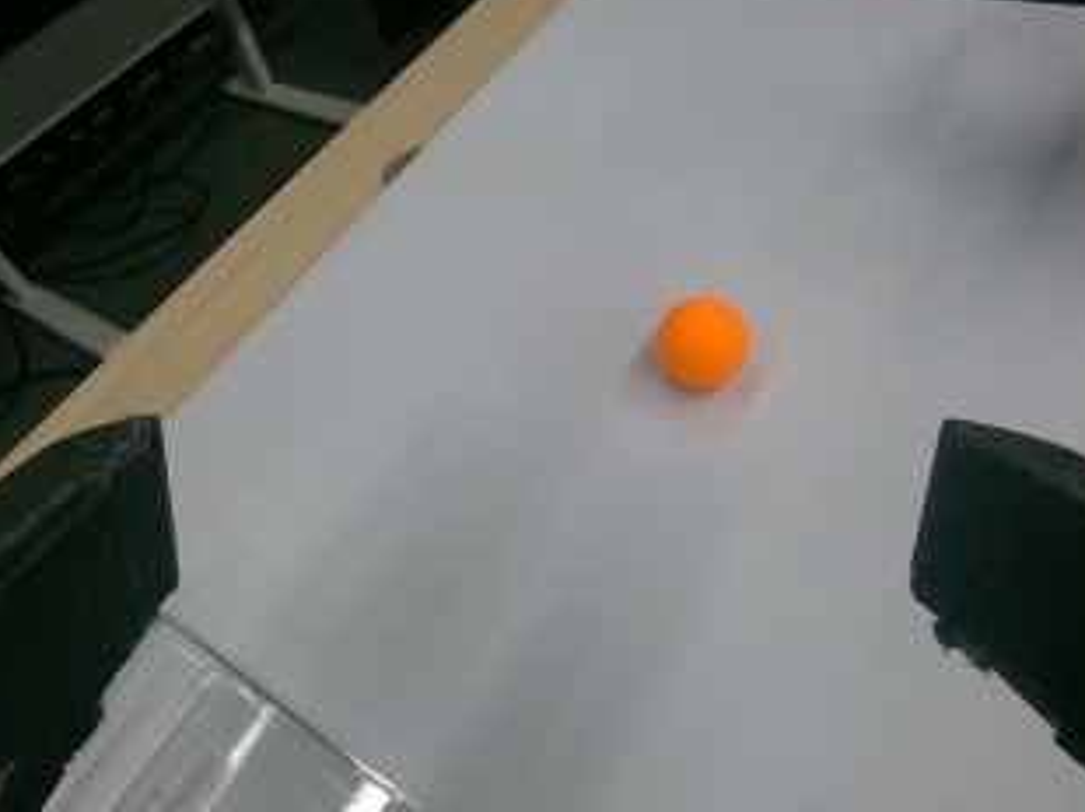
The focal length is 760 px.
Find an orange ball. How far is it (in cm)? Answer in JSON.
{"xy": [705, 330], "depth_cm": 32.6}
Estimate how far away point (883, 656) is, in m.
0.273
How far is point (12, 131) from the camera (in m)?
1.539
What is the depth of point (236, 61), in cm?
200.3
